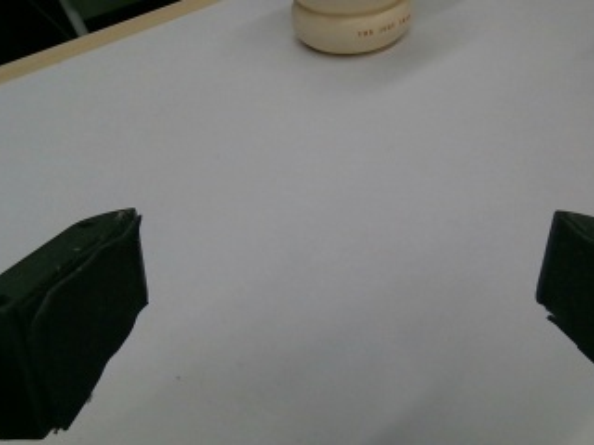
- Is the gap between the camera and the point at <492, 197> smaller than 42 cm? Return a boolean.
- true
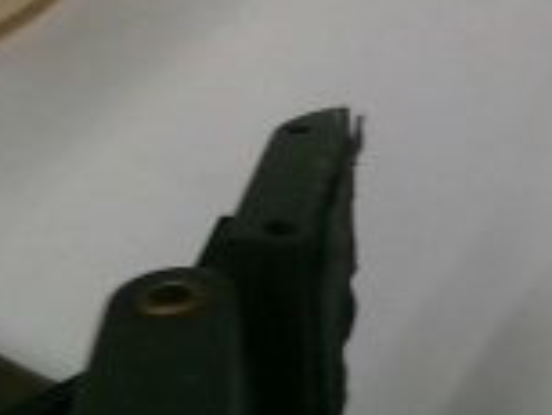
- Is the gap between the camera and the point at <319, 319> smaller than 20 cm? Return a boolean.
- true
